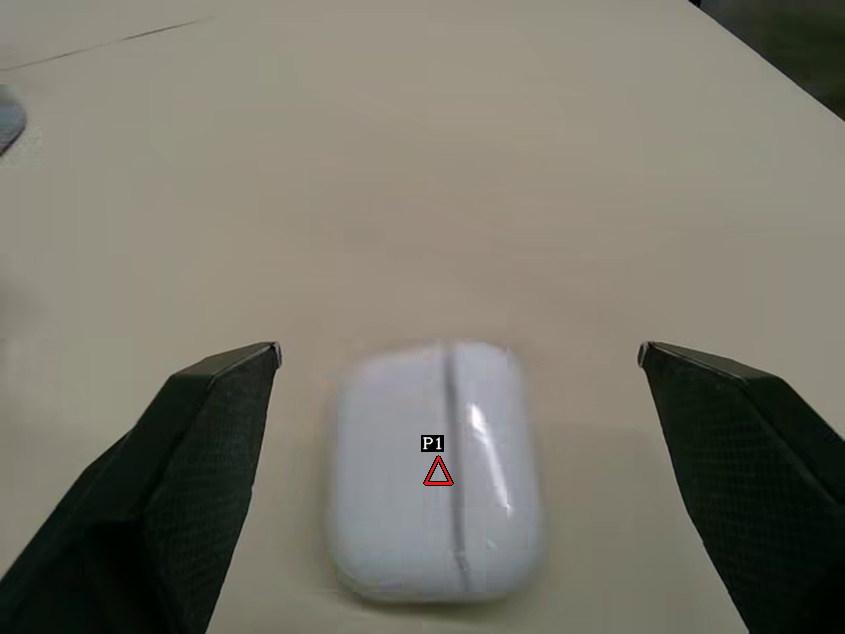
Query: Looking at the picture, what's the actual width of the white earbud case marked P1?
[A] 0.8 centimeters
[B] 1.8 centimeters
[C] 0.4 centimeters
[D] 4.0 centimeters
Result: [D] 4.0 centimeters
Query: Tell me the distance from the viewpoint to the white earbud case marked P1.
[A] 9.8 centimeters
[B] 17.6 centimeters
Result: [A] 9.8 centimeters
